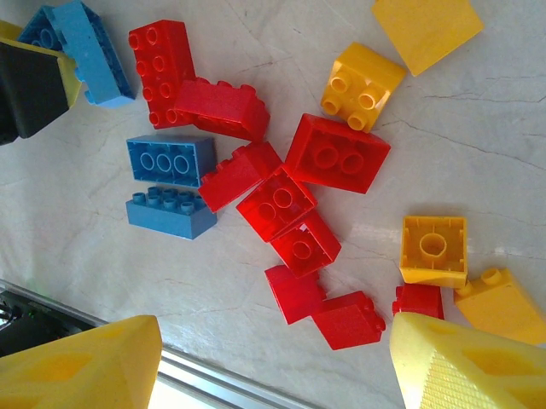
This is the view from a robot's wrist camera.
> For the yellow lego at [363, 81] to stay on its side of the gripper but get farther away, must it move right or left in the camera's view?
right
> Facing the same way as the lens, would the yellow lego at [363, 81] be off to your left or right?
right
